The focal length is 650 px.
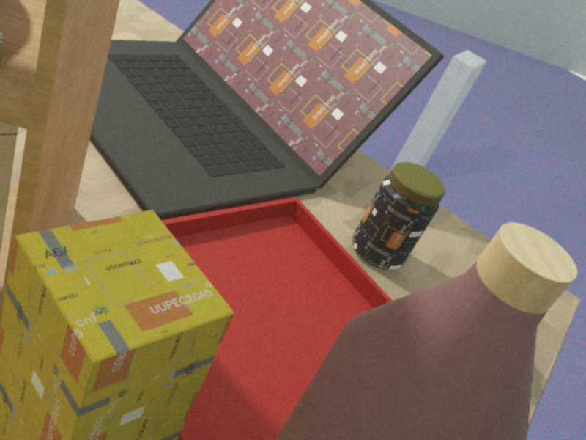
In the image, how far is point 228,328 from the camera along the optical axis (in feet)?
1.881

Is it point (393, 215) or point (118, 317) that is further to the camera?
point (393, 215)

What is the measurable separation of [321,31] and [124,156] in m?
0.320

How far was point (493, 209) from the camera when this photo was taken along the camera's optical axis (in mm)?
2461

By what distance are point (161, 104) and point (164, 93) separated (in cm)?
3.0

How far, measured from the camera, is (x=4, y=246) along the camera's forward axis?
545 millimetres

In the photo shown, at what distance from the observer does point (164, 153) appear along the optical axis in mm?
729

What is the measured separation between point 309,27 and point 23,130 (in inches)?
15.26

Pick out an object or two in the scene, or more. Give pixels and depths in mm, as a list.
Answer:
- laptop (253, 101): 873 mm
- jar (398, 215): 684 mm

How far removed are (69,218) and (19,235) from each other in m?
0.320

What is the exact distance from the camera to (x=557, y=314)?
0.792m

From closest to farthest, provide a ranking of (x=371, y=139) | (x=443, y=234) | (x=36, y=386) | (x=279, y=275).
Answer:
1. (x=36, y=386)
2. (x=279, y=275)
3. (x=443, y=234)
4. (x=371, y=139)

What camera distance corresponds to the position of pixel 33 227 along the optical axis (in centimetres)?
37.2

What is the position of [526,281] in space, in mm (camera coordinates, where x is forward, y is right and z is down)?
(218, 78, 21)

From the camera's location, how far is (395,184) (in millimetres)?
679

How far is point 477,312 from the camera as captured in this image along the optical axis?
23.1 cm

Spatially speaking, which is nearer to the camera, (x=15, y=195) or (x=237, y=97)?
(x=15, y=195)

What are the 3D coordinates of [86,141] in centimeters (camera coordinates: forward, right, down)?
(55.8, -17.7, -6.8)
